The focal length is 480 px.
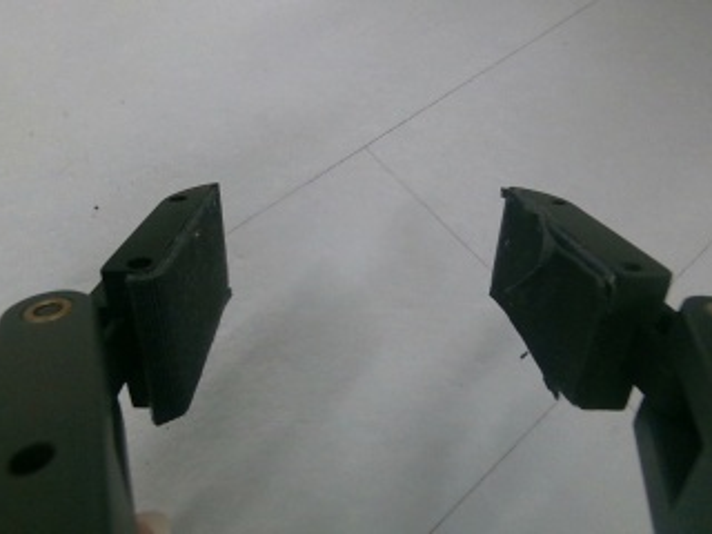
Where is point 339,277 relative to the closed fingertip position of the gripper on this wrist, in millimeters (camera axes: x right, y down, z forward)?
(-4, 7, 30)

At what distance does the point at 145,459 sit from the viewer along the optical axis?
0.112 meters

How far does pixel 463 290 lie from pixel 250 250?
0.062m

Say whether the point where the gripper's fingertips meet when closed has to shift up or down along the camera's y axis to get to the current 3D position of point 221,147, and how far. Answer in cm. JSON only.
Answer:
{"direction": "up", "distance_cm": 3.4}

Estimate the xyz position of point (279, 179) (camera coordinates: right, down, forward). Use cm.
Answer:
(-2.4, -2.8, 15.0)

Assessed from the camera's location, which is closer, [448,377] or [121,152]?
[448,377]

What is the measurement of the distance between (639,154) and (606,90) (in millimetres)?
29

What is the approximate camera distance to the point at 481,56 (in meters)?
0.183

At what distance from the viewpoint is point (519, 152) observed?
0.164m

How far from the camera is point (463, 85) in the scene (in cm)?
17.5

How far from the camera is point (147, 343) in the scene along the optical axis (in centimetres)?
7.8

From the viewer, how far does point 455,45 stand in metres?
0.184

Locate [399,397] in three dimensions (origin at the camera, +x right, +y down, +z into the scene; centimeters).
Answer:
(1.1, 3.3, 12.4)

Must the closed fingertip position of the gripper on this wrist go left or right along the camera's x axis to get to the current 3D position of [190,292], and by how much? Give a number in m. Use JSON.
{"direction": "left", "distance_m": 0.029}

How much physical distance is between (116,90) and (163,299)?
119mm

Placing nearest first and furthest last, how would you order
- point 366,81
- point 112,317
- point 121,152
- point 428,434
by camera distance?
1. point 112,317
2. point 428,434
3. point 121,152
4. point 366,81

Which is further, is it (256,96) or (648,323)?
(256,96)

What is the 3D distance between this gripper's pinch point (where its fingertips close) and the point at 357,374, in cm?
3.7

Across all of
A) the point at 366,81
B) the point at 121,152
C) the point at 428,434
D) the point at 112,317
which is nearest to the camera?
the point at 112,317

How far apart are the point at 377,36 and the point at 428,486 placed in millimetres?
155

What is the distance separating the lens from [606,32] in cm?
19.5

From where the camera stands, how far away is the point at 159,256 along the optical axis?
0.256ft

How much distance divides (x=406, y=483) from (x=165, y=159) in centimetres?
11.7

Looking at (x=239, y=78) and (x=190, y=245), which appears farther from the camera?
(x=239, y=78)

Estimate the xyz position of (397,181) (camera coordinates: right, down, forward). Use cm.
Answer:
(1.3, -2.7, 15.4)

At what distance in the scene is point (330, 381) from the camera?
0.408ft

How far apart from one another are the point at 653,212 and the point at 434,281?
0.077m
